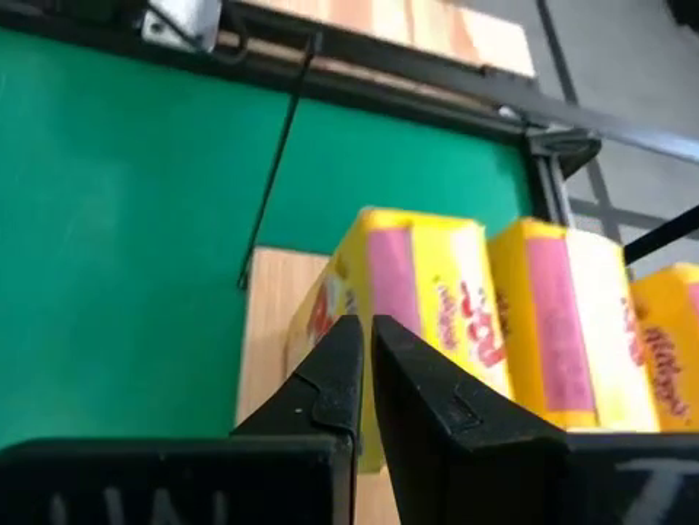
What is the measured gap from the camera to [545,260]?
151mm

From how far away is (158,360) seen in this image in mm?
258

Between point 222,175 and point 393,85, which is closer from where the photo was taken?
point 222,175

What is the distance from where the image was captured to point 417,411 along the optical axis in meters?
0.070

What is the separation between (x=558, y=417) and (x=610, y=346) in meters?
0.029

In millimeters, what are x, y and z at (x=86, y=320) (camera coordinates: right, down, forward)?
(-145, 32, 254)

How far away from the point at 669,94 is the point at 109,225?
8.924 feet

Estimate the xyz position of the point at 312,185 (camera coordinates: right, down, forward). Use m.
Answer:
(-0.027, -0.055, 0.343)

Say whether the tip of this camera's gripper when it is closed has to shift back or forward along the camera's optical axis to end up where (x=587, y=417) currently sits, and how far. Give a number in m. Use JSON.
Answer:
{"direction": "forward", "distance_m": 0.019}

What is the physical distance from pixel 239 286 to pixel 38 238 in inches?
4.64

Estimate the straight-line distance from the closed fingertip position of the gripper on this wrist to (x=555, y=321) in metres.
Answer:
0.064

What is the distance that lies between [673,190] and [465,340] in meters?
2.243

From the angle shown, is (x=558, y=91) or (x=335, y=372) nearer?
(x=335, y=372)

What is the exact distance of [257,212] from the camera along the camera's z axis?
0.319 m

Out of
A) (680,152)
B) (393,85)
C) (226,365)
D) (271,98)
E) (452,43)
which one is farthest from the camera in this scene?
(452,43)

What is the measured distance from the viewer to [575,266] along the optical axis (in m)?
0.152

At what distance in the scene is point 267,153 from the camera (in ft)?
1.124

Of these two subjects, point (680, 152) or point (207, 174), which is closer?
point (680, 152)

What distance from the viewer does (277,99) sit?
36.8 centimetres

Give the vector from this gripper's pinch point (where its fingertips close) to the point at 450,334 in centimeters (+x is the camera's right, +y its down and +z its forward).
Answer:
(2.0, 0.1, 1.6)

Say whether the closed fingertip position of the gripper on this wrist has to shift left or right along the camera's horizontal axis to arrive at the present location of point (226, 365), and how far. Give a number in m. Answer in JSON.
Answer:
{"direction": "left", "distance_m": 0.077}

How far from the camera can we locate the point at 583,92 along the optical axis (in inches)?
81.10

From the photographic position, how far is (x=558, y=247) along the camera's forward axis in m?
0.154

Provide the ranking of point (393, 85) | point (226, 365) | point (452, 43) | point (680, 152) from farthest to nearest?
point (452, 43) > point (393, 85) > point (226, 365) > point (680, 152)

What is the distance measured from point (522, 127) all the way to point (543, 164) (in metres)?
0.039

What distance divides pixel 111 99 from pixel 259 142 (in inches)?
4.14

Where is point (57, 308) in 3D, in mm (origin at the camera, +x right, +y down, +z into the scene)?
(-160, 25, 252)
